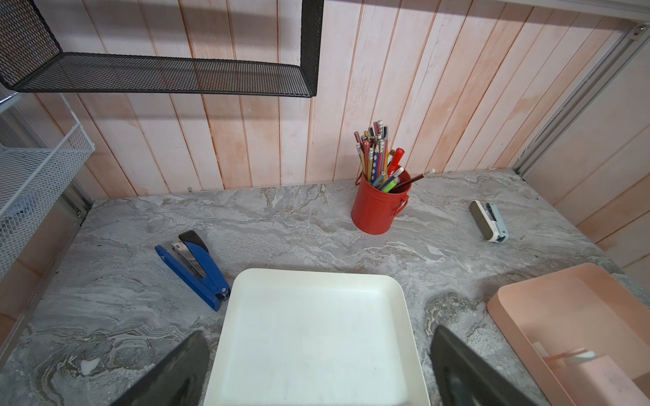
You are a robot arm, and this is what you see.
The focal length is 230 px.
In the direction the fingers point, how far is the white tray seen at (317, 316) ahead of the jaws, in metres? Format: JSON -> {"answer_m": 0.185}
